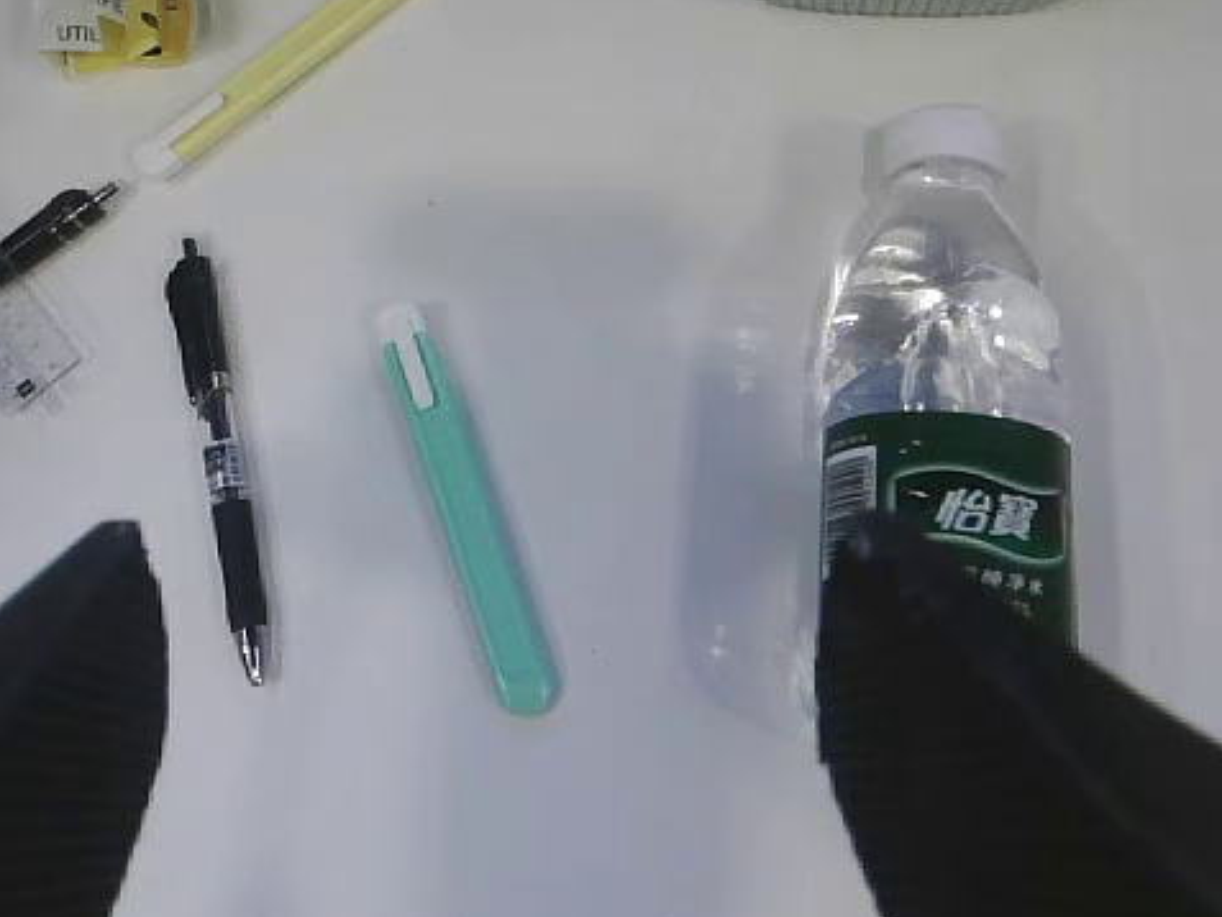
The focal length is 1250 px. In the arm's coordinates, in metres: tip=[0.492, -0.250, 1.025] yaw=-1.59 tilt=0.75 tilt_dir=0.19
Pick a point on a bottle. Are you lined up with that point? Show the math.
Bottle: pixel (936, 370)
Going straight down, the gripper lands at: (633, 638)
Gap right in the picture ≈ 0.080 m
Gap up in the picture ≈ 0.062 m
Picture right, in the arm's axes = (cos(yaw), sin(yaw)) = (cos(-1.59), sin(-1.59)) = (-0.019, -1.000)
Picture up, in the arm's axes = (-sin(yaw), cos(yaw)) = (1.000, -0.019)
Move = gap right · picture right + gap up · picture up = 0.080 · (-0.019, -1.000) + 0.062 · (1.000, -0.019) = (0.060, -0.081) m
Goal = tip + move = (0.492, -0.250) + (0.060, -0.081) = (0.552, -0.331) m
Length of the move = √(0.060² + (-0.081)²) = 0.101 m
Lined up (within 0.02 m)? 0.101 ≥ 0.02, so no
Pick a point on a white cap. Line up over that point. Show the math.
White cap: pixel (954, 131)
Going straight down, the gripper lands at: (633, 638)
Gap right in the picture ≈ 0.095 m
Gap up in the picture ≈ 0.132 m
Picture right, in the arm's axes = (cos(yaw), sin(yaw)) = (cos(-1.59), sin(-1.59)) = (-0.019, -1.000)
Picture up, in the arm's axes = (-sin(yaw), cos(yaw)) = (1.000, -0.019)
Move = gap right · picture right + gap up · picture up = 0.095 · (-0.019, -1.000) + 0.132 · (1.000, -0.019) = (0.130, -0.098) m
Goal = tip + move = (0.492, -0.250) + (0.130, -0.098) = (0.622, -0.348) m
Length of the move = √(0.130² + (-0.098)²) = 0.163 m
Already lined up (within 0.02 m)? 0.163 ≥ 0.02, so no
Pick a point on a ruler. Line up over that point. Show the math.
Ruler: pixel (8, 336)
Going straight down, the gripper lands at: (633, 638)
Gap right in the picture ≈ -0.205 m
Gap up in the picture ≈ 0.102 m
Picture right, in the arm's axes = (cos(yaw), sin(yaw)) = (cos(-1.59), sin(-1.59)) = (-0.019, -1.000)
Picture up, in the arm's axes = (-sin(yaw), cos(yaw)) = (1.000, -0.019)
Move = gap right · picture right + gap up · picture up = -0.205 · (-0.019, -1.000) + 0.102 · (1.000, -0.019) = (0.106, 0.203) m
Goal = tip + move = (0.492, -0.250) + (0.106, 0.203) = (0.598, -0.047) m
Length of the move = √(0.106² + 0.203²) = 0.229 m
Already lined up (within 0.02 m)? 0.229 ≥ 0.02, so no
